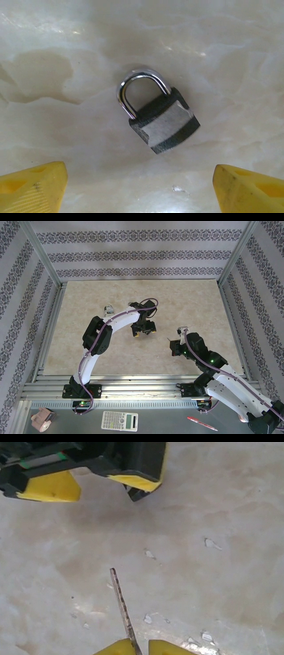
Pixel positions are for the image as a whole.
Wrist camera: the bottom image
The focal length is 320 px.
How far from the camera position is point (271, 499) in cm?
25.3

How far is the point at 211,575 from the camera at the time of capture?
0.814ft

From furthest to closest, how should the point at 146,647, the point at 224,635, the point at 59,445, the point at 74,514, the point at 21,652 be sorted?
the point at 74,514, the point at 21,652, the point at 224,635, the point at 59,445, the point at 146,647

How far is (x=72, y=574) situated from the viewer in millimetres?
294

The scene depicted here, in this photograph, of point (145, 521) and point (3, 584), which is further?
point (3, 584)

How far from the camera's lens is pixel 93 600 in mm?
277

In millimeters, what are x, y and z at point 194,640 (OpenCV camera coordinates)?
(39, 68, 236)

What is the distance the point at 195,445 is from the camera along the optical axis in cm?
29.7

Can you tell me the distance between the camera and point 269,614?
22.4 centimetres

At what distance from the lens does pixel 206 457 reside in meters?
0.29

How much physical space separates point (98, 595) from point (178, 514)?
9.9 centimetres

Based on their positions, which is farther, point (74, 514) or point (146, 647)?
point (74, 514)

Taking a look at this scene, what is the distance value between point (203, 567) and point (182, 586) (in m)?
0.02

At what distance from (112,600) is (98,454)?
0.438ft

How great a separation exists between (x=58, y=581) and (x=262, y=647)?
182 mm

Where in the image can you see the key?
(124,611)

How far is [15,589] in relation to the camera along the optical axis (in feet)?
1.02

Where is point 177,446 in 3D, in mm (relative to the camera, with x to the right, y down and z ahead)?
(35, -99, 304)
